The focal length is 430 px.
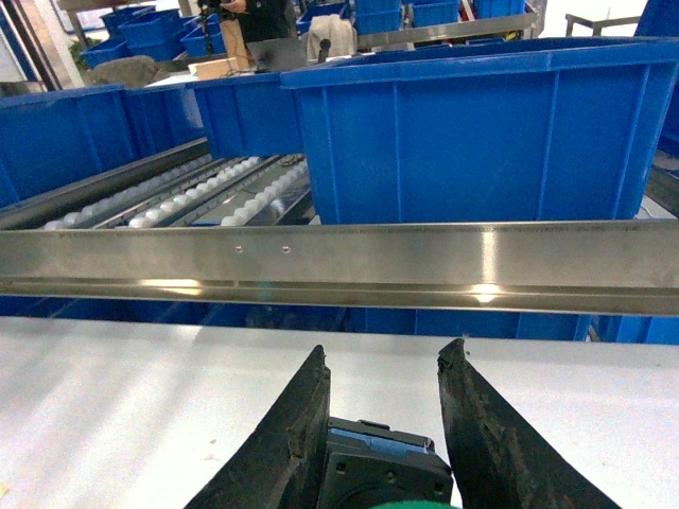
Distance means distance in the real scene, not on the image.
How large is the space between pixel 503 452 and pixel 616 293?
42.7 centimetres

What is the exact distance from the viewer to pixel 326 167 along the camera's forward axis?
434mm

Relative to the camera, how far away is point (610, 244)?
390mm

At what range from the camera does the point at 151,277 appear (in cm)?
52.3

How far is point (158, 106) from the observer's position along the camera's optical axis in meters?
1.028

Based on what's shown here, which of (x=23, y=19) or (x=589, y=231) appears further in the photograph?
(x=23, y=19)

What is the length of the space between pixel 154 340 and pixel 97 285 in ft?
0.349

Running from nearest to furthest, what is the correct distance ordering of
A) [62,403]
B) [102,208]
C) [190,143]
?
[62,403] < [102,208] < [190,143]

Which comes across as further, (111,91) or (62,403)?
(111,91)

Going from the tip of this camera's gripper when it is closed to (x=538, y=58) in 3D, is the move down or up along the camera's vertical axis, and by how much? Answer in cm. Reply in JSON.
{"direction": "up", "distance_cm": 18.6}

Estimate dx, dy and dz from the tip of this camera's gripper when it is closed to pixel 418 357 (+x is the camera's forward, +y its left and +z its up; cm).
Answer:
(40.6, -7.7, -9.4)

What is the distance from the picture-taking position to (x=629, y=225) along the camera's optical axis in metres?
0.379

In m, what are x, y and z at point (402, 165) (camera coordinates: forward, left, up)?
(0.416, -0.055, 0.093)

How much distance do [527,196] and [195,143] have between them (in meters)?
0.903

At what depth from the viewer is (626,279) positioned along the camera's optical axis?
405 mm

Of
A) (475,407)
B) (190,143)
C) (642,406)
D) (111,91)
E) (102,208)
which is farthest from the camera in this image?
(190,143)

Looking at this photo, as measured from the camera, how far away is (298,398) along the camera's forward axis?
0.263 feet

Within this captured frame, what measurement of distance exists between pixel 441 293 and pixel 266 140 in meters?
0.631

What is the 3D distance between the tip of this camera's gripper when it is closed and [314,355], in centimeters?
1.7

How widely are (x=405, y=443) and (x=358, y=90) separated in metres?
0.346

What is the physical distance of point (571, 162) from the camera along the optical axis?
15.04 inches

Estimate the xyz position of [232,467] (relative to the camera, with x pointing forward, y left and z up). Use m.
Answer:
(0.065, 0.018, -0.032)

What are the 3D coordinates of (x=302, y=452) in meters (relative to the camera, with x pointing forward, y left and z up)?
(0.070, 0.007, -0.032)

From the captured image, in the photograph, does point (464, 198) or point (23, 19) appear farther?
point (23, 19)

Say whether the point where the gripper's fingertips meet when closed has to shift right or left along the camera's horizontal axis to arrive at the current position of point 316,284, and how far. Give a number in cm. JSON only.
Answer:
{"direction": "left", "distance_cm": 4.2}

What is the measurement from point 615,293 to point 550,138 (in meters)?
0.172

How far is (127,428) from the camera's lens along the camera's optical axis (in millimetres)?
475
